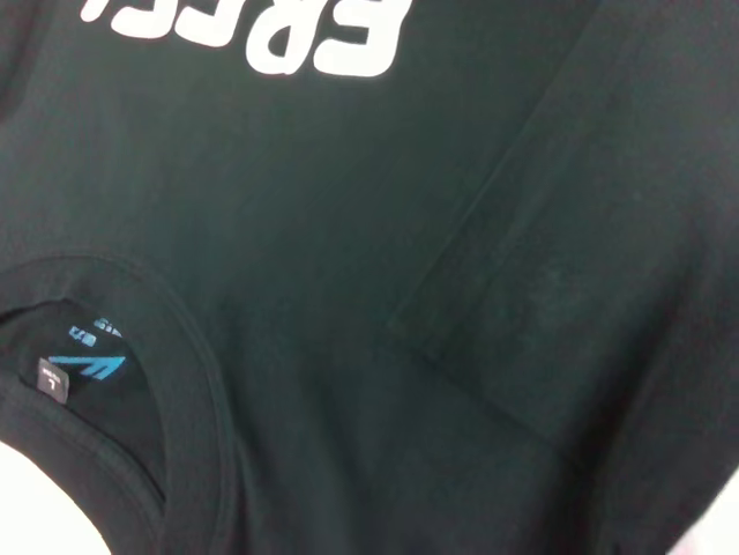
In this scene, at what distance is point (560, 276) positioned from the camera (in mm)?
227

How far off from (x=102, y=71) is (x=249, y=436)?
195 millimetres

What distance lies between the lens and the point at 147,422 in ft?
0.88

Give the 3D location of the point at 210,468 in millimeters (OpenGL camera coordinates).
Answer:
(-61, -69, -256)

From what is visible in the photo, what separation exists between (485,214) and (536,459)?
8.3 cm

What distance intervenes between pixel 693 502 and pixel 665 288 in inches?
2.43

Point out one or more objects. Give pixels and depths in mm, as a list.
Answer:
- collar label [87, 370]: 281 mm
- sleeve [576, 288]: 224 mm

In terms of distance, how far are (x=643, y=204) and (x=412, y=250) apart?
7.8 centimetres

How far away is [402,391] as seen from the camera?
240 mm

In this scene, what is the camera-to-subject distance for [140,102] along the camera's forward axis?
320 mm

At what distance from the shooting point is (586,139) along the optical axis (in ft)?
0.77

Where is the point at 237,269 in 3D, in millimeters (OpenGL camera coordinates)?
(-55, 4, -275)

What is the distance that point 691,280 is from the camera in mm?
212

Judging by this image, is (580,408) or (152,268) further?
(152,268)

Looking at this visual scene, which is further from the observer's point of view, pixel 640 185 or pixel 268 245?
pixel 268 245

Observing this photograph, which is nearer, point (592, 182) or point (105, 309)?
point (592, 182)

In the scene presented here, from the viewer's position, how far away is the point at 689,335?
208 millimetres

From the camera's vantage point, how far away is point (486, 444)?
0.738ft
